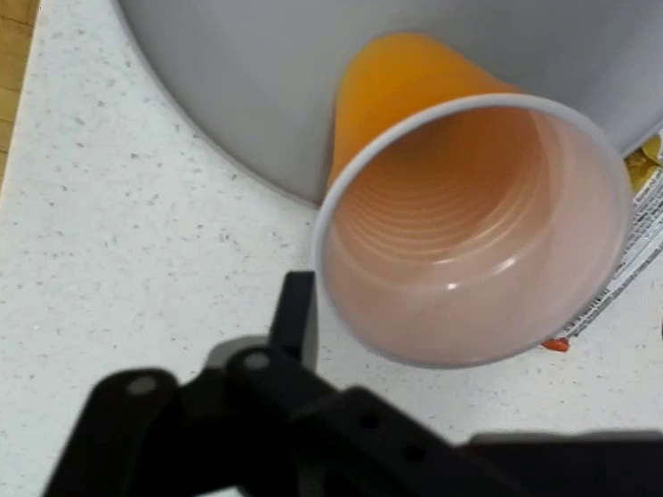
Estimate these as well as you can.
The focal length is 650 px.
Input: Find how much deeper pixel (8, 10) is than pixel (519, 290) in this image. Roughly is fine. Don't use digits.
Output: eighty-three centimetres
Input: Find how much deeper pixel (19, 495) is than pixel (578, 285) in this image. Roughly is fine. Don't use digits.
Output: nineteen centimetres
Input: Find how much deeper pixel (443, 282) is than pixel (133, 372) in this image. Roughly is fine. Don't use digits.
Output: twelve centimetres
Input: Estimate depth: pixel (523, 258). Roughly is fine. Don't use digits.
Output: twenty-two centimetres
Input: Checking: how far is pixel (578, 285) from pixel (523, 258)? Roughly is fine. Don't use digits.
Output: three centimetres
